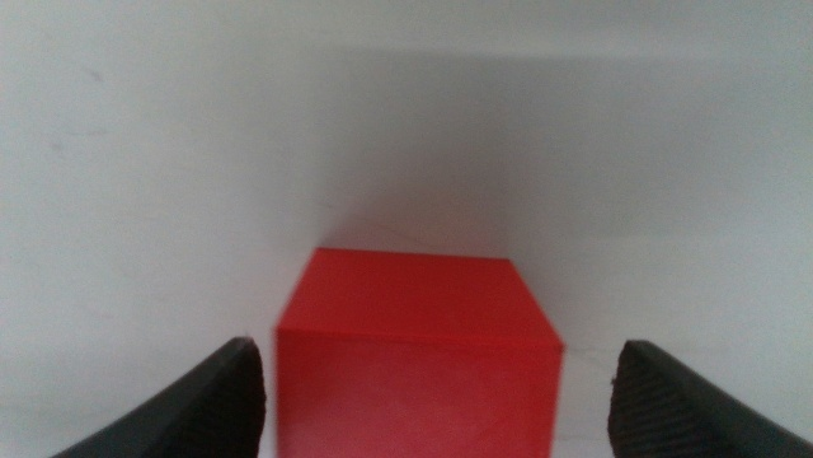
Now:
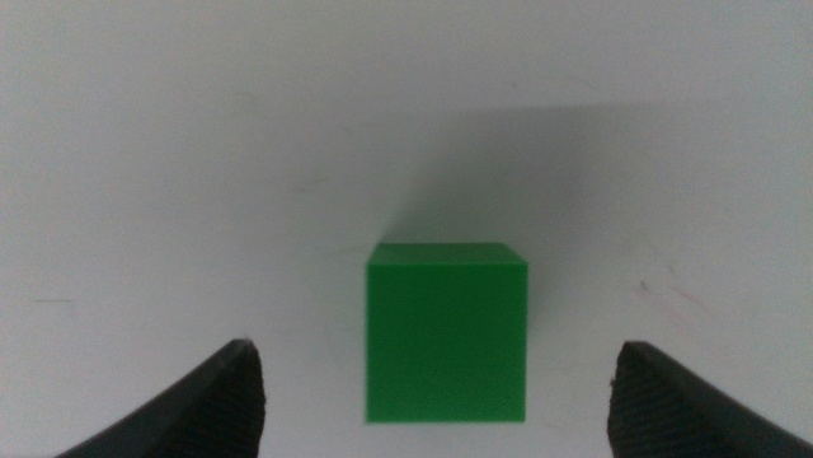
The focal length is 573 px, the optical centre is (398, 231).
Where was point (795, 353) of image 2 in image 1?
out of view
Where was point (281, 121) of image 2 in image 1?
out of view
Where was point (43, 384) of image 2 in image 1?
out of view
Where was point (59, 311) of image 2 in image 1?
out of view
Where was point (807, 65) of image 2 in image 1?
out of view
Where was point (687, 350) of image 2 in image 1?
out of view
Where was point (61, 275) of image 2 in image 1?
out of view
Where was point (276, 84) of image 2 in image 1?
out of view
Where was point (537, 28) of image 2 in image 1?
out of view
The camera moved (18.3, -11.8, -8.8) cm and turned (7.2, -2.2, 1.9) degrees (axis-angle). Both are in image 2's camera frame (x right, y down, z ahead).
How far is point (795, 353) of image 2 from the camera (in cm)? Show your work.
Same point in image 1: out of view, so can't triangulate
Estimated depth ≈ 22.1 cm
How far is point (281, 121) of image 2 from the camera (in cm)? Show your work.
Same point in image 1: out of view, so can't triangulate
Estimated depth ≈ 21.6 cm
